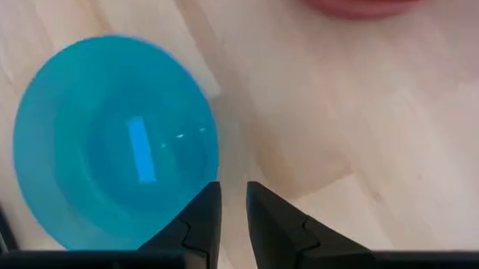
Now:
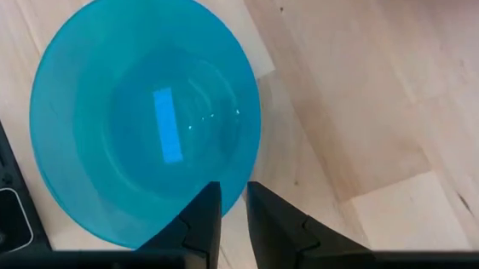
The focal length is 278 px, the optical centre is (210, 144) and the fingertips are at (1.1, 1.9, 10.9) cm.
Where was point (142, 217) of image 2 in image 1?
[118, 233]
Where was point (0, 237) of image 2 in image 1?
out of view
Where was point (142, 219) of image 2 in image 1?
[117, 235]
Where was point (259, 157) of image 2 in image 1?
[219, 171]
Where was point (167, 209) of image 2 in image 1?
[141, 225]
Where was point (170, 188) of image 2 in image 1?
[144, 205]
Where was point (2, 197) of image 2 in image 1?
out of view
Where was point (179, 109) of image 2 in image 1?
[151, 134]
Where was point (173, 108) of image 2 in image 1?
[146, 134]
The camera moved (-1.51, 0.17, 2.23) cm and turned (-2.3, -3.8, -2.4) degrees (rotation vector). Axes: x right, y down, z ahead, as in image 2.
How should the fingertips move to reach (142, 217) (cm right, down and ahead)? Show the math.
Same point in image 1: (118, 233)
Lens distortion: too large to triangulate
Estimated depth: about 15.5 cm
Right of the camera = (x - centre x) * depth / focal length = (142 - 210) * 15.5 / 278 = -3.8 cm
Down from the camera = (y - centre y) * depth / focal length = (217 - 144) * 15.5 / 278 = 4.1 cm
Offset = (right, down, depth) - fingertips = (-3.8, 4.1, 15.5) - (1.1, 1.9, 10.9) = (-4.9, 2.2, 4.6) cm
If I closed now, would that point be between the fingertips? no
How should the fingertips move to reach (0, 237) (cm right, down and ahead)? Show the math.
Same point in image 1: out of view, so can't triangulate
Estimated depth: about 17.8 cm
Right of the camera: about -13.7 cm
Down from the camera: about 6.1 cm
Offset = (right, down, depth) - fingertips = (-13.7, 6.1, 17.8) - (1.1, 1.9, 10.9) = (-14.8, 4.2, 6.9) cm
If I closed now, would that point be between the fingertips? no
